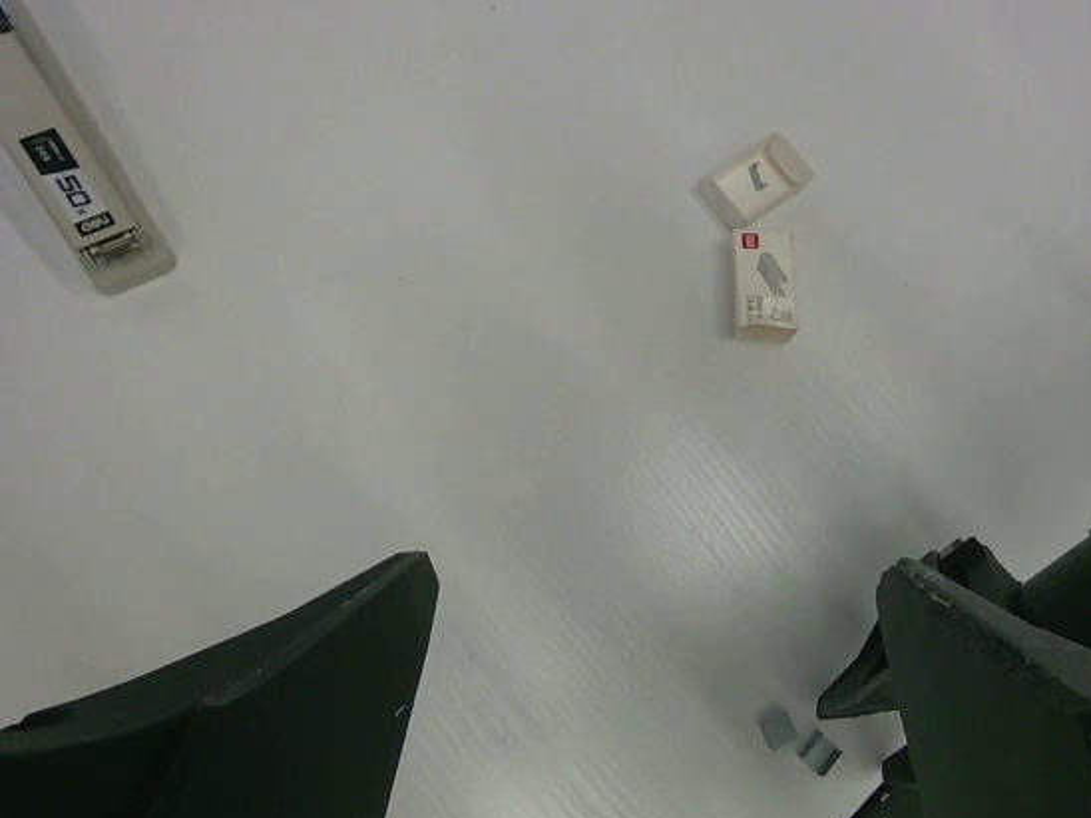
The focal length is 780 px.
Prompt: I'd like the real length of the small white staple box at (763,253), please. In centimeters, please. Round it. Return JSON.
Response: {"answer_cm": 5}

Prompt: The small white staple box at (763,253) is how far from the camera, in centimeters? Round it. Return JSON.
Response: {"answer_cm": 38}

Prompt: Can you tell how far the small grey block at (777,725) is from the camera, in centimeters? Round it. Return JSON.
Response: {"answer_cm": 34}

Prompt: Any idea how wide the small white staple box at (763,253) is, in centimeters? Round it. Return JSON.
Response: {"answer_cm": 3}

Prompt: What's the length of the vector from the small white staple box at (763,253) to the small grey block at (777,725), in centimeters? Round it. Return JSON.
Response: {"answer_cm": 22}

